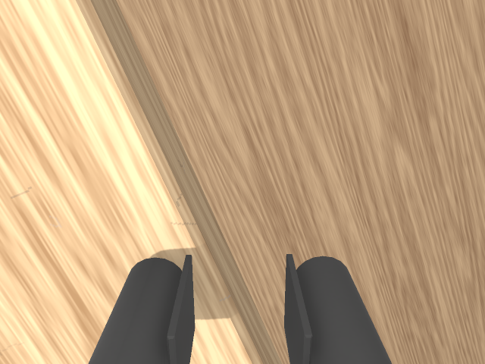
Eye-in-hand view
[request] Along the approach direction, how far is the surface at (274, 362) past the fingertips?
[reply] 0.8in.
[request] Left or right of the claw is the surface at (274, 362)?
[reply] Right.
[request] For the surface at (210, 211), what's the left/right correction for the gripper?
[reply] 0.3in left.
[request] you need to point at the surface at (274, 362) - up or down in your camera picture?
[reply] Down.
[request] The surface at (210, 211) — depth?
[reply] 4.7in.
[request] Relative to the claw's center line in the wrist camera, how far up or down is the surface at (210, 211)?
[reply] 0.3in up.
